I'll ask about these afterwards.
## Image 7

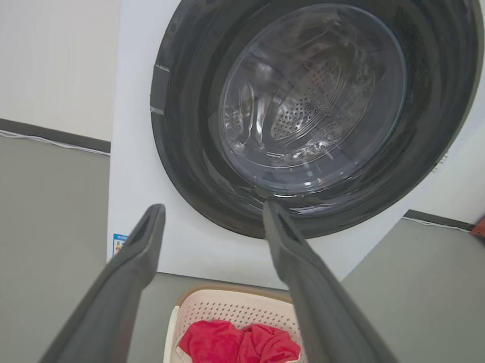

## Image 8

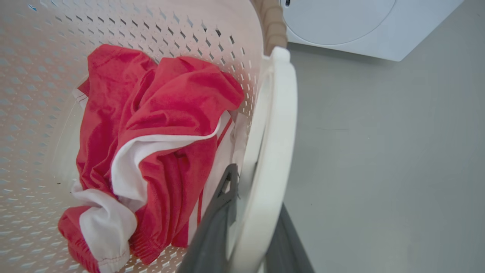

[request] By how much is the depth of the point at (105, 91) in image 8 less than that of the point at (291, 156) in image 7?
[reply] 342 mm
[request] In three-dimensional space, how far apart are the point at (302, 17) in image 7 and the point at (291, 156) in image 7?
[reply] 252 mm
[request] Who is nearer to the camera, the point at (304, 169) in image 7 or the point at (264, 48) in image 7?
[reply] the point at (264, 48) in image 7
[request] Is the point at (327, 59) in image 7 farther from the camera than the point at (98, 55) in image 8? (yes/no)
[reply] yes
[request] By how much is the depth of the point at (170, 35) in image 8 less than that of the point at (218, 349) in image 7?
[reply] 311 mm
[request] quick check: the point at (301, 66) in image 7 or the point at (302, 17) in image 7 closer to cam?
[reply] the point at (302, 17) in image 7
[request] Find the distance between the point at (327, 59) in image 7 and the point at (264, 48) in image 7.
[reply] 120 mm
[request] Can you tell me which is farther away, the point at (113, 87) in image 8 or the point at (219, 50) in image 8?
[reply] the point at (113, 87) in image 8
